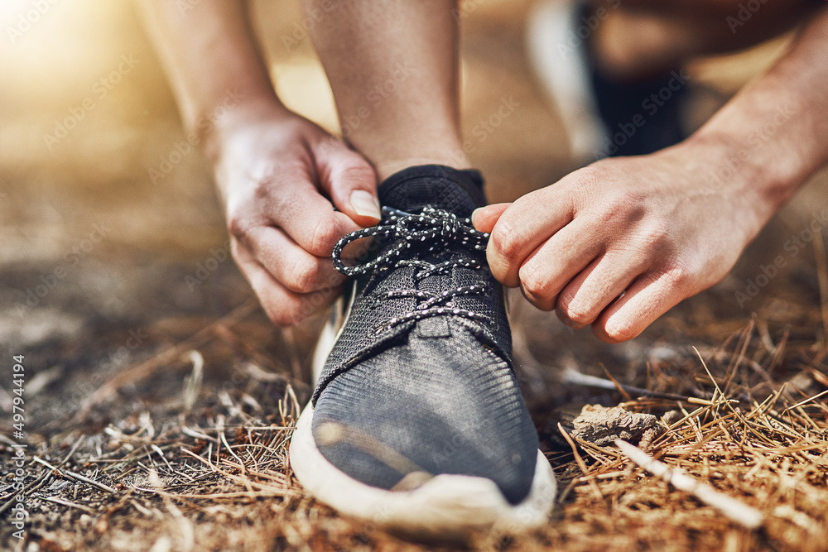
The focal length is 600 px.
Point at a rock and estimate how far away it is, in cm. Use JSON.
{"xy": [613, 425], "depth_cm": 27.2}
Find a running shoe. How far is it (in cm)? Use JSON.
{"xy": [422, 377], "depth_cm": 26.0}
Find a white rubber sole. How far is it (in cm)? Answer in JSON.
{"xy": [421, 501], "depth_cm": 21.0}
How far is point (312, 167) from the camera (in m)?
0.334
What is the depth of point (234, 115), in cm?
38.1
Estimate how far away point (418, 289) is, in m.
0.294
